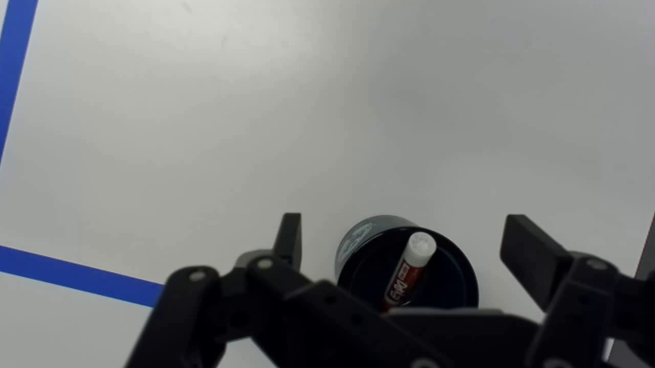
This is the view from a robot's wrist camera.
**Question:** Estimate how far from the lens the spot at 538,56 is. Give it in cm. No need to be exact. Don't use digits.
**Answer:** thirty-five centimetres

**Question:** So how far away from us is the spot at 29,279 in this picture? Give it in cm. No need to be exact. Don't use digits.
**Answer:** thirty-five centimetres

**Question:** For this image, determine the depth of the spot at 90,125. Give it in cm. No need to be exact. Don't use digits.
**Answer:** thirty-four centimetres

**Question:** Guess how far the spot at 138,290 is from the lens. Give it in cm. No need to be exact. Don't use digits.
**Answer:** thirty-five centimetres

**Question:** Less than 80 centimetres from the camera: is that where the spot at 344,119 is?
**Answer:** yes

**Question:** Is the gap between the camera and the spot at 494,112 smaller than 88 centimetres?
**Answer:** yes

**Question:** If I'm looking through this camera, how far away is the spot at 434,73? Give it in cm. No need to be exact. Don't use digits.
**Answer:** thirty-five centimetres

